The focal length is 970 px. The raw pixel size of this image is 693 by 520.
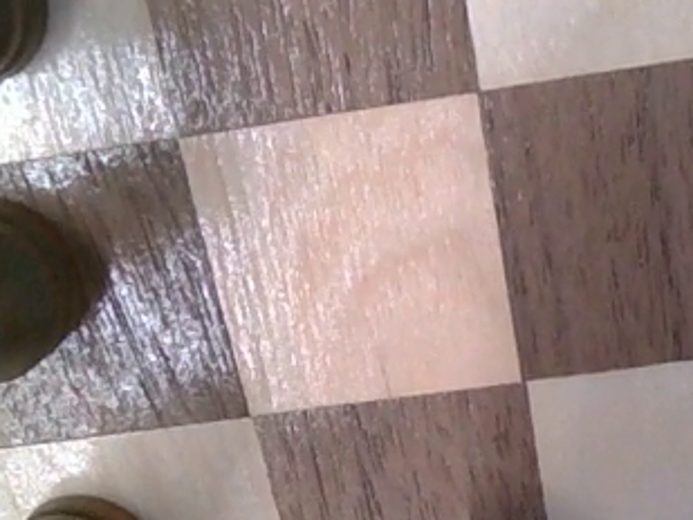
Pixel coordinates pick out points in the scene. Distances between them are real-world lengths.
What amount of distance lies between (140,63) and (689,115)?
0.053 meters

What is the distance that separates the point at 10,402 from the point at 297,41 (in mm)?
51

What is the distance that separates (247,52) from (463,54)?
0.020m

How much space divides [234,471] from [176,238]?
2.7 cm

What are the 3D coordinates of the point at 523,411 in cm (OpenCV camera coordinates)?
(1.9, 1.6, 10.1)

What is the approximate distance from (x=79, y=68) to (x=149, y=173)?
0.038 feet

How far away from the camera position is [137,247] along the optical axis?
10.3cm

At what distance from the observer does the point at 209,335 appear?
0.105m

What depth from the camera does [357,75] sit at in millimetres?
94

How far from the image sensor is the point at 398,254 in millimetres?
99

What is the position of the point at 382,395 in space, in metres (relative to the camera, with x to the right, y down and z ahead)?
(0.004, 0.015, 0.104)

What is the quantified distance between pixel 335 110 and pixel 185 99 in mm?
15

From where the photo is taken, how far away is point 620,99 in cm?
9.0

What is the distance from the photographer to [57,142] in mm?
101

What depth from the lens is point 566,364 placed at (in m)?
0.099

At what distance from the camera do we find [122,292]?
105 mm

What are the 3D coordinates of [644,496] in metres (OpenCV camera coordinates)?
(0.033, 0.026, 0.102)

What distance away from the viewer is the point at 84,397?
4.30 inches
